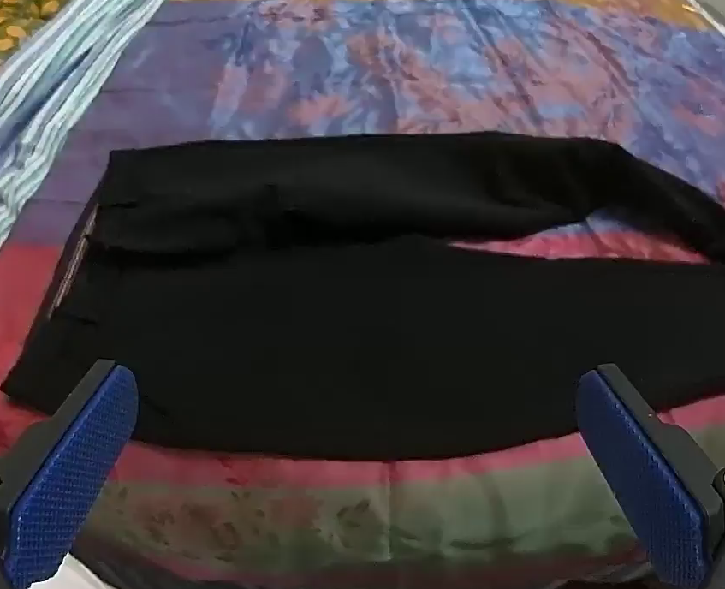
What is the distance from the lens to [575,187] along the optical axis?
0.524 metres

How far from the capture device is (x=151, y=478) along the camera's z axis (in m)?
0.345

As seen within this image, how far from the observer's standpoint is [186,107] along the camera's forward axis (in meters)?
0.664

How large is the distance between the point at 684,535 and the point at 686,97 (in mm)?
862

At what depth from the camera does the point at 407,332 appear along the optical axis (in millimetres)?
424

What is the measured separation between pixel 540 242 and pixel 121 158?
48.9 centimetres

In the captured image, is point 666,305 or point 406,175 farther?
point 406,175

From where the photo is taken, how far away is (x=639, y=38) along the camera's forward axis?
83.7 centimetres

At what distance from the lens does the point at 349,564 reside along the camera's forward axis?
1.141 feet

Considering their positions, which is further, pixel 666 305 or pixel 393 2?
pixel 393 2

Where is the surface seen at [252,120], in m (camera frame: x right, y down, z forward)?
(-0.143, -0.222, 0.645)

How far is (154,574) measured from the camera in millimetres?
385

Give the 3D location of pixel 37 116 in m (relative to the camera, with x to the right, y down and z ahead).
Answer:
(-0.487, -0.249, 0.647)

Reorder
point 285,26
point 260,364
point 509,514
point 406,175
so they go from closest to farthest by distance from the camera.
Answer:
point 509,514
point 260,364
point 406,175
point 285,26

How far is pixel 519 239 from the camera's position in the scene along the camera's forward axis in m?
0.516

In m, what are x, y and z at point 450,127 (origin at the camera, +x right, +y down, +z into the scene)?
(0.112, -0.206, 0.633)

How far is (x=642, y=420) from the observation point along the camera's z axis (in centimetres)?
9.1

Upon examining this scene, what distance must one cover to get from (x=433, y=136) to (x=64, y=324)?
44.6 cm

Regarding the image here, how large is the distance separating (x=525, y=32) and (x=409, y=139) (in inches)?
16.85

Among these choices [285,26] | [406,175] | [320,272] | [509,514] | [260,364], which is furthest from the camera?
[285,26]

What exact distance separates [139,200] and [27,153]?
25.6 cm

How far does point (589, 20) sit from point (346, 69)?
540 mm
